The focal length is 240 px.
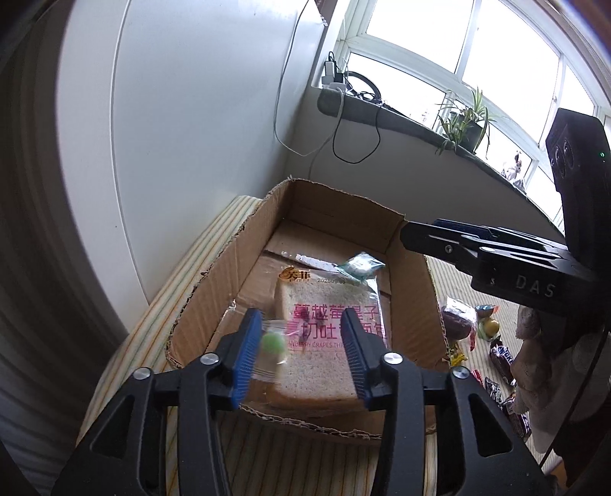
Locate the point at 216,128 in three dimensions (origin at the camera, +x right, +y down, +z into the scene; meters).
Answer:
(-0.089, -0.131, 0.210)

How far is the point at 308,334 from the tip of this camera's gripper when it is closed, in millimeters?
26

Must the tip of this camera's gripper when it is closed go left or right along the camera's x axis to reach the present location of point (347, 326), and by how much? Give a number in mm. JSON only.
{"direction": "right", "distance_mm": 21}

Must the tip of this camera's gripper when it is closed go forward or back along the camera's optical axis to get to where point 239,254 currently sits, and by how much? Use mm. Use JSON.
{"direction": "forward", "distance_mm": 57}

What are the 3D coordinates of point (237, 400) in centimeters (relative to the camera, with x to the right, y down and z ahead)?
(-2.1, 4.8, 6.4)

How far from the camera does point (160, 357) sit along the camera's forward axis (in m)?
0.141

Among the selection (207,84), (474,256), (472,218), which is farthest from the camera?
(472,218)

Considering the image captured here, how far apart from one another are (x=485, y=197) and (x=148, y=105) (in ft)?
2.901

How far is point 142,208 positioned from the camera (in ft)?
0.469

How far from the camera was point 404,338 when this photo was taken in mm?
188

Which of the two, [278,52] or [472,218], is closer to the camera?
[278,52]

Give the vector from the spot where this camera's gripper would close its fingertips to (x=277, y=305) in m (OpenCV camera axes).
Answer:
(-0.017, 0.003, 0.037)

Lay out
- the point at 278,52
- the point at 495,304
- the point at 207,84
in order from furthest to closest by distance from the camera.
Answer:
the point at 495,304, the point at 278,52, the point at 207,84

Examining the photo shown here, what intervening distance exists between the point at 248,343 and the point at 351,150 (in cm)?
65.4

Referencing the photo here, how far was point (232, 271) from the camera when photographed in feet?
0.587

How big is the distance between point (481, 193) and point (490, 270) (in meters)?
0.771

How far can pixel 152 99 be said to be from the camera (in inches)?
4.11

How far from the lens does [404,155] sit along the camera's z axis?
1.973 feet

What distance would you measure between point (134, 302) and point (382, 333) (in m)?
0.191

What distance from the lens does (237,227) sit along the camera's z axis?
0.293 meters

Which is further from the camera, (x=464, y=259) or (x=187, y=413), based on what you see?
(x=464, y=259)

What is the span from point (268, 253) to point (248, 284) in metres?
0.051

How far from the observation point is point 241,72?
20.0cm

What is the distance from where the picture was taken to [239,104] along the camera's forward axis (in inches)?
9.27

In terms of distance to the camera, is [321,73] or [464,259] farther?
[321,73]

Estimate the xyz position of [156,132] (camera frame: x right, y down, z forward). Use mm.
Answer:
(-101, -85, 126)

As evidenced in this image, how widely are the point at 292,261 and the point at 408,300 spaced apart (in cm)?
12.9
